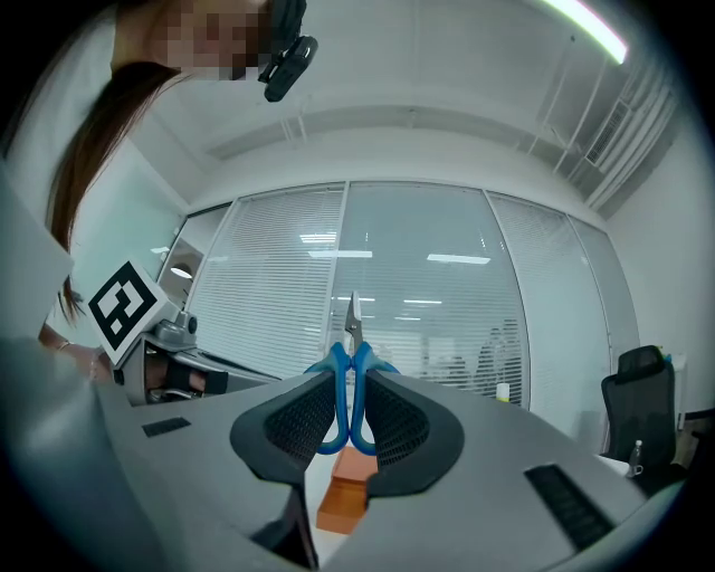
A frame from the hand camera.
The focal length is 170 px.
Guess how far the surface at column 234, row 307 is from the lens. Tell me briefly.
The depth is 0.866m.
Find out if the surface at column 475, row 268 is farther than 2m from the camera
Nope.
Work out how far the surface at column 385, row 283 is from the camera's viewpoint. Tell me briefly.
The depth is 0.846m.
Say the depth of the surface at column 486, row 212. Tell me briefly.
The surface at column 486, row 212 sits about 0.947m away.
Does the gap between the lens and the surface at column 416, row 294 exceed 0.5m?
Yep.
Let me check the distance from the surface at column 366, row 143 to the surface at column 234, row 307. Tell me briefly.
About 1.816m apart.
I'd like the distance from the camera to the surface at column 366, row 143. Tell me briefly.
Its depth is about 1.370m.
